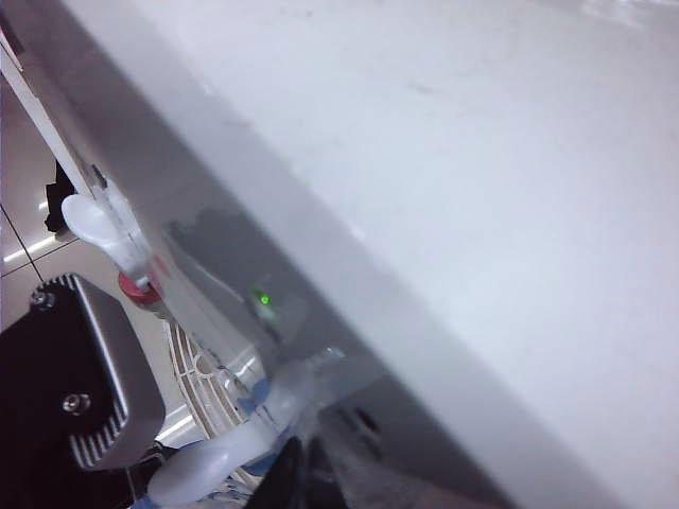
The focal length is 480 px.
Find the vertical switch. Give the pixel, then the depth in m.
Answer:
(216,455), 0.191 m

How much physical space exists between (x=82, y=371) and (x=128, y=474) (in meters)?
0.083

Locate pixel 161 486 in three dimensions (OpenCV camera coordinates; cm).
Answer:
(-6.9, 8.8, 18.2)

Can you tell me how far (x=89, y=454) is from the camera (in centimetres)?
15.0

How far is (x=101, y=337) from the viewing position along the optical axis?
16.6 centimetres

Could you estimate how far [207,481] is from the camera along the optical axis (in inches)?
7.38

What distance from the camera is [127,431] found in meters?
0.154

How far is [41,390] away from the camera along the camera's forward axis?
161mm

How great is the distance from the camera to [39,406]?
159 millimetres

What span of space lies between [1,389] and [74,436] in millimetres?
37

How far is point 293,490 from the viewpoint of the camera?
0.264 feet

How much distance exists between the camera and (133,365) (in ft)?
0.556

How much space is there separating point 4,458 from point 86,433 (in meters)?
0.037

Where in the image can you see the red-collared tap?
(132, 284)

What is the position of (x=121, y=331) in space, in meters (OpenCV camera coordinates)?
(-0.082, 0.029, 0.177)
